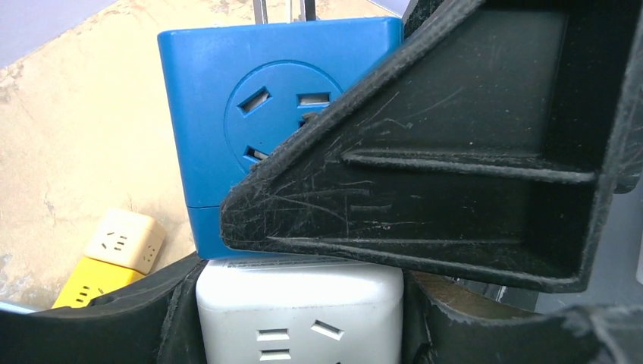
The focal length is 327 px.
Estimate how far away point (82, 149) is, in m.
0.46
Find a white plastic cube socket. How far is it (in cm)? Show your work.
Position in the image: (299, 303)
Edges: (199, 310), (402, 310)
Size in pixels = 402 - 199 = 203 px
Actual size ≈ 5.4 cm
Distance from the camera = focal length · actual size / size in pixels = 327 · 5.4 / 203 = 8.7 cm
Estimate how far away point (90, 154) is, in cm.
45.4
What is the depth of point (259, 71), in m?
0.08
